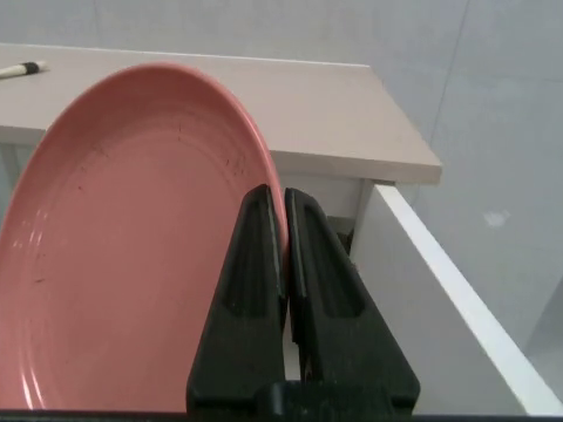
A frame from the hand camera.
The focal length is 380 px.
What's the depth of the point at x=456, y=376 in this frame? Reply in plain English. In camera coordinates, the point at x=456, y=376 has a depth of 20.7 cm.
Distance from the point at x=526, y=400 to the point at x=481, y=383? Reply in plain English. The direct distance between the point at x=481, y=383 and the point at x=526, y=400 works out to 2.2 cm.
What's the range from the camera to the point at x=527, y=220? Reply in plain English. The point at x=527, y=220 lies at roughly 95.5 cm from the camera.
